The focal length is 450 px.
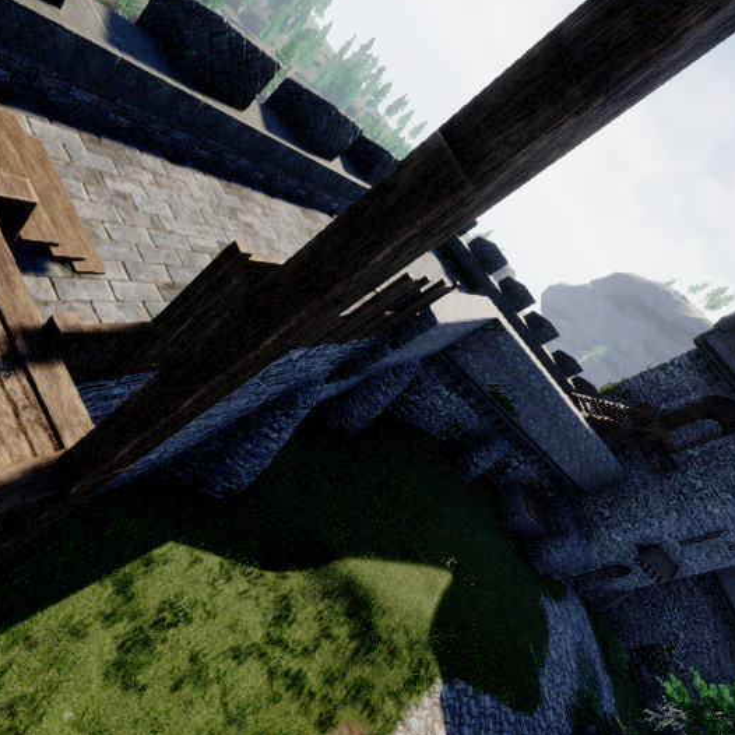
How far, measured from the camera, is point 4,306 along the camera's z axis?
3126 mm

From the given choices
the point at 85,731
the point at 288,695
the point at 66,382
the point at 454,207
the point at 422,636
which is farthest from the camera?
the point at 422,636

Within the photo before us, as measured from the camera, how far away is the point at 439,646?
1568 centimetres

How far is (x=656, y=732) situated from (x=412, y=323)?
123 feet

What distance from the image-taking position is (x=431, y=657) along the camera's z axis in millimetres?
15088

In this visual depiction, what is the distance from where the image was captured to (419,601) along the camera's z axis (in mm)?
16456

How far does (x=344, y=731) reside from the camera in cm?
1160

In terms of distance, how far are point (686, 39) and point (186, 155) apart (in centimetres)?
761

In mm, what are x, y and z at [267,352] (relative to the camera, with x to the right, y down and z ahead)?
(-488, -68, 2153)

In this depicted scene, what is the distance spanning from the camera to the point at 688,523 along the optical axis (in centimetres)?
2503

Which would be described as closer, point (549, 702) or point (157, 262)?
point (157, 262)

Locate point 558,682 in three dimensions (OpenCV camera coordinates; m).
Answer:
(9.23, 15.33, 21.55)

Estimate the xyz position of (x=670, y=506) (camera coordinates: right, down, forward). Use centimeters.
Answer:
(1679, 779, 2536)

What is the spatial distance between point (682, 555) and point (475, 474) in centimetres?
1515

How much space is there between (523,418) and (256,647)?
1638 centimetres

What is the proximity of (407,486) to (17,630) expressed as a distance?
15240mm

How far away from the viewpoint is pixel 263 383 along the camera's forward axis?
365 inches

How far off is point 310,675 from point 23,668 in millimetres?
7092

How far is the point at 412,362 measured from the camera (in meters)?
19.5

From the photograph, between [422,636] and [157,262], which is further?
[422,636]

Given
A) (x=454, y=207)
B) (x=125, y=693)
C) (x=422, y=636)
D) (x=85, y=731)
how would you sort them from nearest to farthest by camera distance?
(x=454, y=207)
(x=85, y=731)
(x=125, y=693)
(x=422, y=636)

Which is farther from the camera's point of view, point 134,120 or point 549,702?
point 549,702

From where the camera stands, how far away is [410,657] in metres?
14.5
